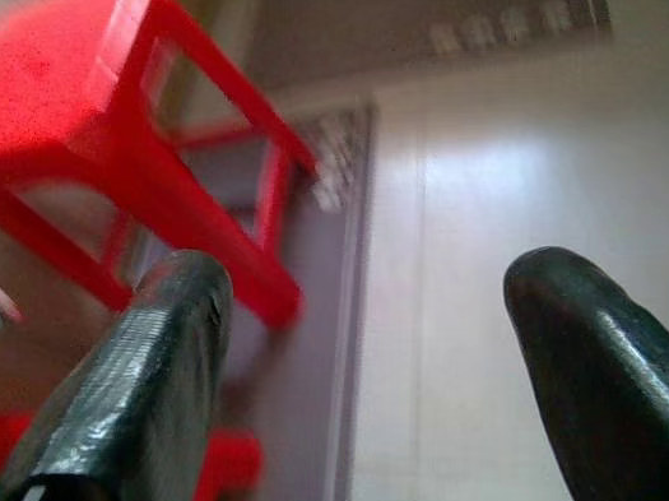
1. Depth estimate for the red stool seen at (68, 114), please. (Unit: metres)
0.53 m.
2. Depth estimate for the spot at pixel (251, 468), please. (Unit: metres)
0.75 m.
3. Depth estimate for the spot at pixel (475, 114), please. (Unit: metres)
0.92 m.
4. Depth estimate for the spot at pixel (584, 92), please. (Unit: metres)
0.87 m.
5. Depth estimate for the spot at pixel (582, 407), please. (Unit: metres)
0.07 m.
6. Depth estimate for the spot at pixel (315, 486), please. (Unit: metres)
0.74 m.
